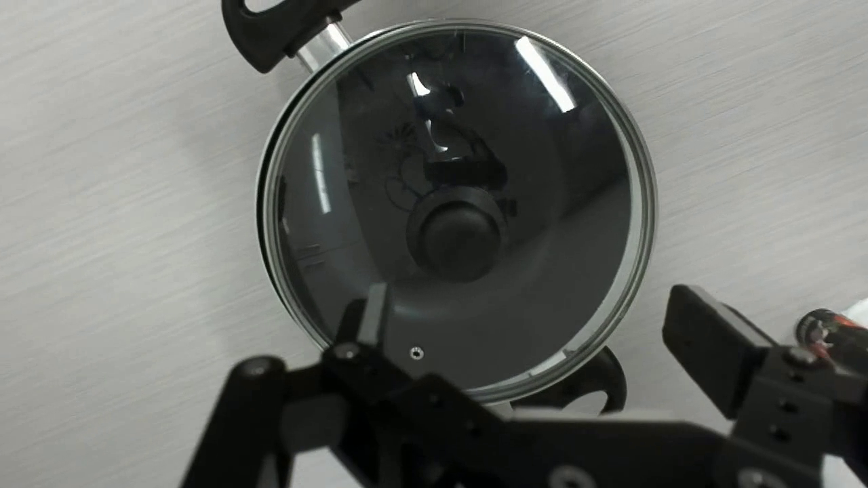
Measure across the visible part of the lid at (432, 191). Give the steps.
Actual size ≈ 24.5 cm
Endpoints: (272, 137), (645, 264)
Size in pixels = √((645 - 272)² + (264 - 137)²) = 394 px
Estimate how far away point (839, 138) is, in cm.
42.6
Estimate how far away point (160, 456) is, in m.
0.47
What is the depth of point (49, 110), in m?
0.38
